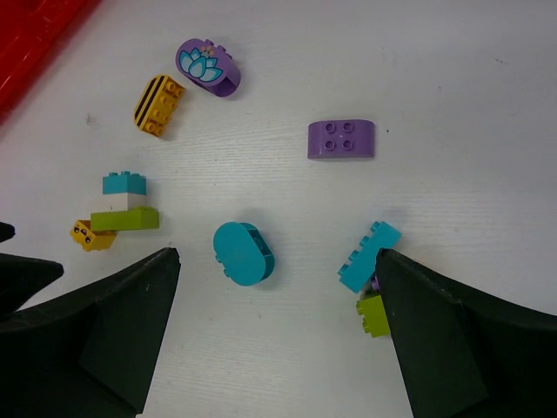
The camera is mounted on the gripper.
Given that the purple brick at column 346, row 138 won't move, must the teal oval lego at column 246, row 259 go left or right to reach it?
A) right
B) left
A) right
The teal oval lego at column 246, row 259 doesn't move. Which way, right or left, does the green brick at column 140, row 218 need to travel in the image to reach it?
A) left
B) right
B) right
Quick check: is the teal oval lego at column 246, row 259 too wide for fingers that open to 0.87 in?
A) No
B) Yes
B) Yes
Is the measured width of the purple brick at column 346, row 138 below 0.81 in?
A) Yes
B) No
B) No
